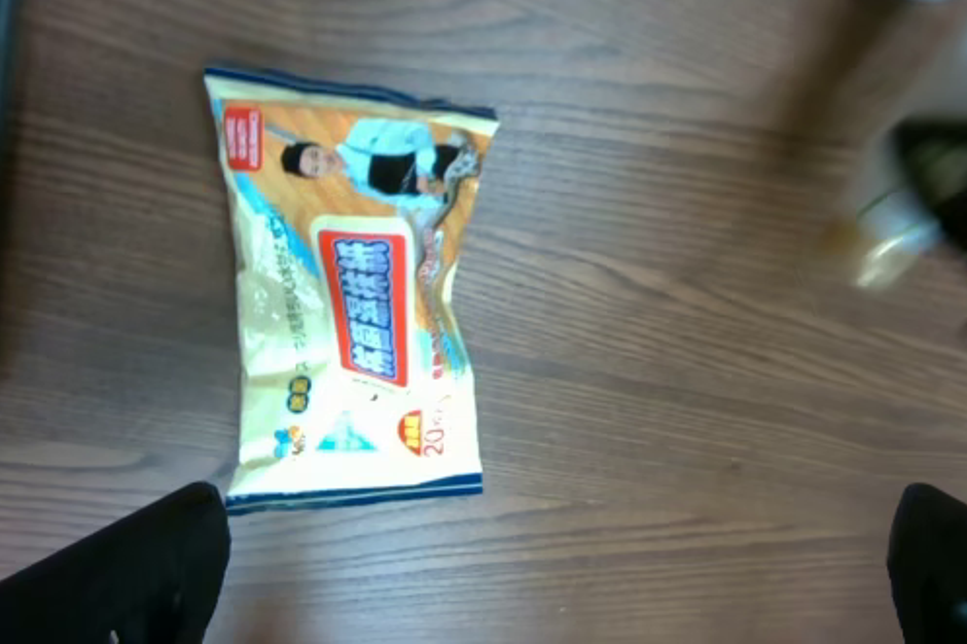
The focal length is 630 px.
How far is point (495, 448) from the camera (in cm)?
39.7
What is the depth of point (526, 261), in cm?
37.6
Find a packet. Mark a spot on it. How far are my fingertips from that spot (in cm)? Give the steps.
Where the fingertips would meet: pixel (541, 518), depth ≈ 9.5 cm
Packet: pixel (353, 158), depth ≈ 29.3 cm
Ahead = object depth − fingertip depth = 29.3 − 9.5 = 19.8 cm
Right of the fingertips ≈ -8.9 cm
Down from the fingertips ≈ -9.7 cm
Total distance = √(ahead² + right² + down²) = √(19.8² + (-8.9)² + (-9.7)²) = 23.8 cm
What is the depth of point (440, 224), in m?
0.318
